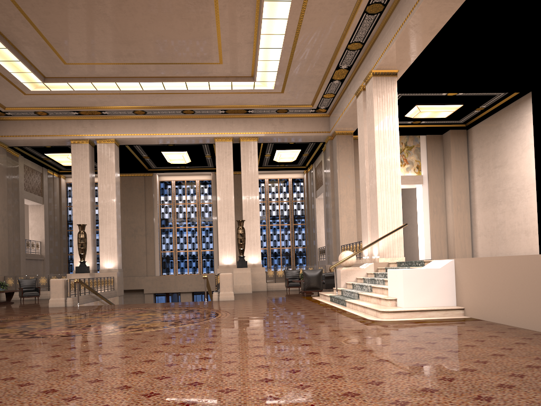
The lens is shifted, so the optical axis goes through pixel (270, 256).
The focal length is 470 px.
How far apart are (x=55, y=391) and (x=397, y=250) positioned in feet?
35.3

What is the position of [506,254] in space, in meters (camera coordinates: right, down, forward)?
(8.50, -0.07, 16.78)

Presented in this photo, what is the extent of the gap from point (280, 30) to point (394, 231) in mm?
6222

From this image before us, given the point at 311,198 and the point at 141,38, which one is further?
the point at 311,198

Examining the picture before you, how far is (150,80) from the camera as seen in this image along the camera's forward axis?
1566cm

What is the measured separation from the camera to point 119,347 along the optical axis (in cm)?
574

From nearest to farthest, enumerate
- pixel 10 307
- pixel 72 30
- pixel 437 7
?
pixel 437 7, pixel 72 30, pixel 10 307

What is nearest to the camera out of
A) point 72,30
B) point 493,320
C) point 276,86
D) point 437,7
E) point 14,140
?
point 493,320

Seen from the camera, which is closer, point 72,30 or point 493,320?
point 493,320

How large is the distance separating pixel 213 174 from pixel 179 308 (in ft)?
51.5

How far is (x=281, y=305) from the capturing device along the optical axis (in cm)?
1119

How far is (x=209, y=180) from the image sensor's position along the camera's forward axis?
26.4 metres

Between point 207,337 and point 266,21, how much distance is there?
30.3 ft

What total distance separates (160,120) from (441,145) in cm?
1181

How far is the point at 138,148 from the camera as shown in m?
21.0

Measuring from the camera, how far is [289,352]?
4.97m

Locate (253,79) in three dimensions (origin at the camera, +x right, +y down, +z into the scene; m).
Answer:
(-0.59, -6.04, 15.90)

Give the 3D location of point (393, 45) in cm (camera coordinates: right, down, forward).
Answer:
(308, -525, 1161)

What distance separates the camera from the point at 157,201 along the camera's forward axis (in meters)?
25.6

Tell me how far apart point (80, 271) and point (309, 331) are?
13058 millimetres

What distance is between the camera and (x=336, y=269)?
12.2m

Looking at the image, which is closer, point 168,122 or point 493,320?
point 493,320

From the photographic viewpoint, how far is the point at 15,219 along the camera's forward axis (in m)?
20.1
